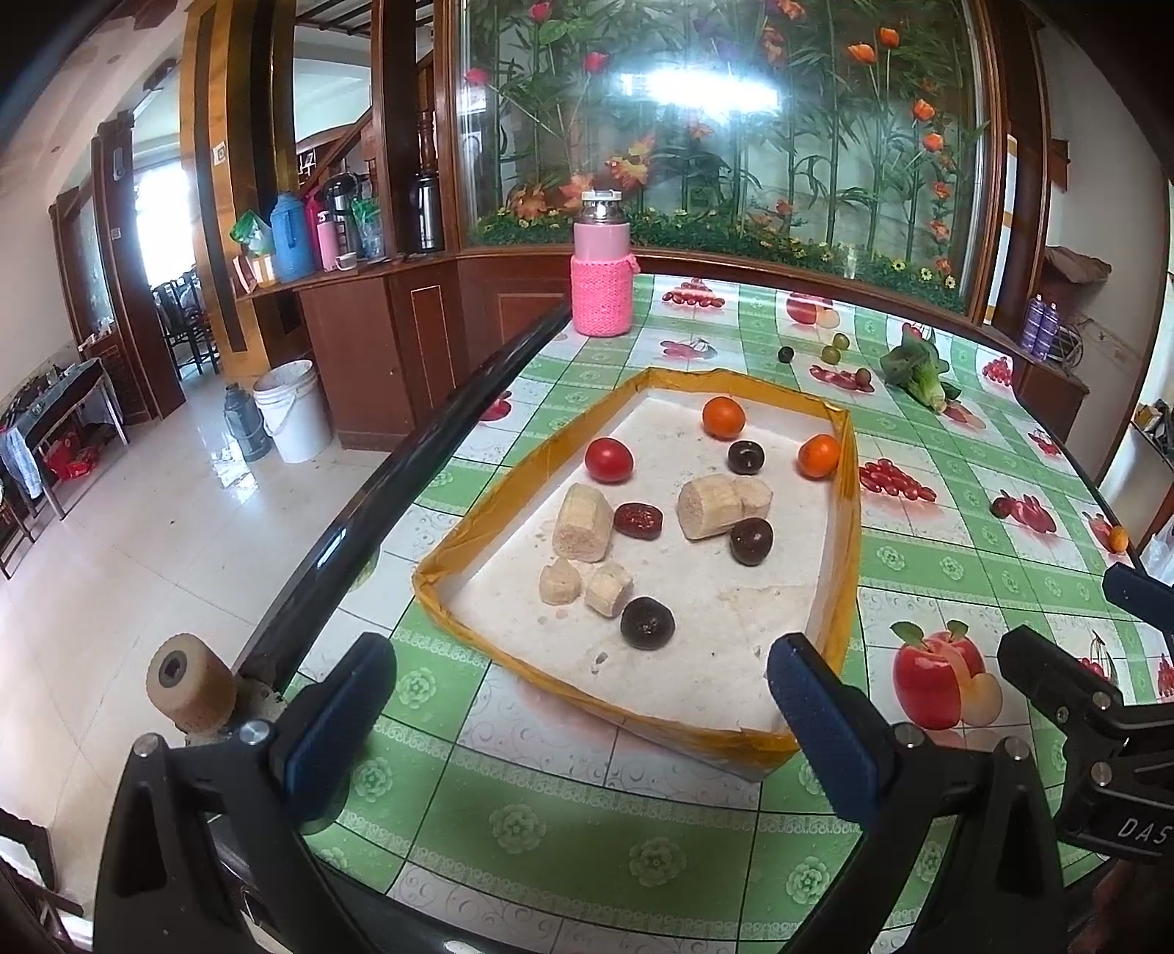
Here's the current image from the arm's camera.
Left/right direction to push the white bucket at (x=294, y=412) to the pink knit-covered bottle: right.
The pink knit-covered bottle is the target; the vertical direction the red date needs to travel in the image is up.
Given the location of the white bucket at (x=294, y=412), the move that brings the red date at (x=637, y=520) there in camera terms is 116.8cm left, 38.3cm up and 124.9cm forward.
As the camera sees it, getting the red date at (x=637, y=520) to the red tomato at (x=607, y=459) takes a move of 1.5cm left, 3.9cm up and 3.3cm forward.
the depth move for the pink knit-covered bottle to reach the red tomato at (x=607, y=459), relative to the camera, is closer
